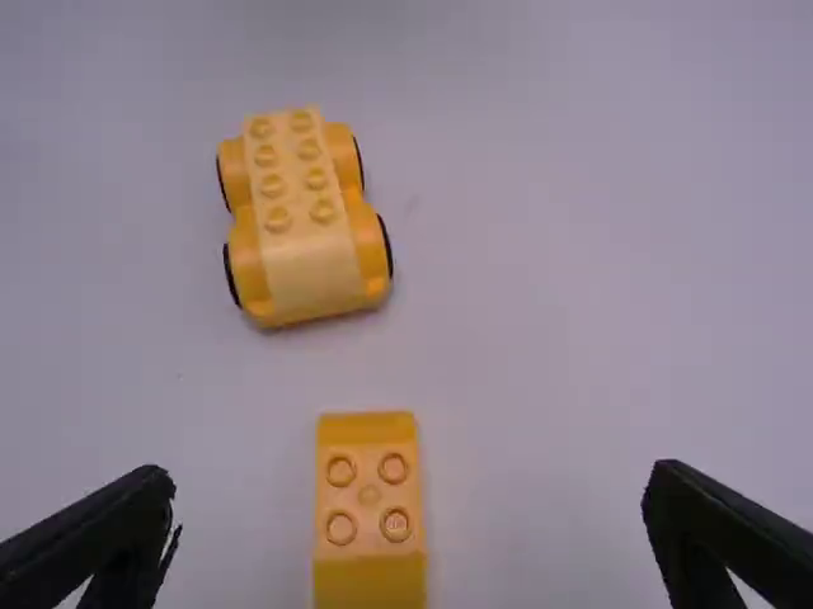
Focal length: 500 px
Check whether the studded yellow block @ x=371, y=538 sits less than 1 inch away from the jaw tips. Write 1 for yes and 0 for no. 0
